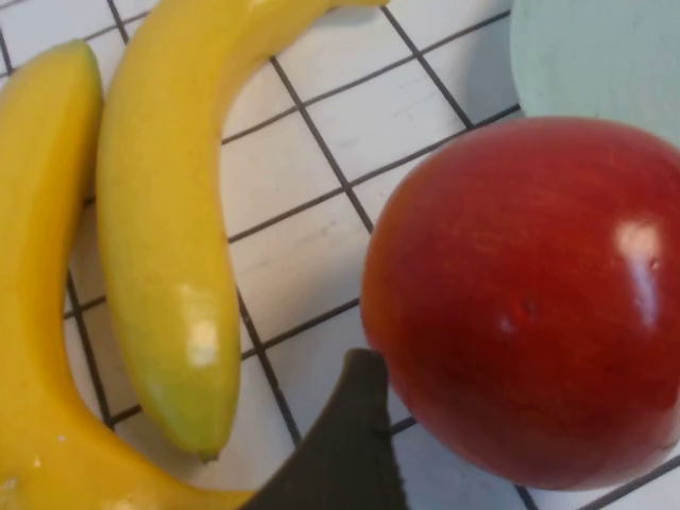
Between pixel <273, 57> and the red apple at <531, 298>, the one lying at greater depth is pixel <273, 57>.
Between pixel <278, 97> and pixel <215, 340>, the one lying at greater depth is pixel <278, 97>.
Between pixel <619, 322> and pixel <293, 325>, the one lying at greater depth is pixel <293, 325>.
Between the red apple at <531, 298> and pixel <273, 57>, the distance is 168 millimeters.
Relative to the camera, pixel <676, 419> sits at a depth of 109 millimeters.
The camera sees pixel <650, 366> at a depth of 103 millimeters.
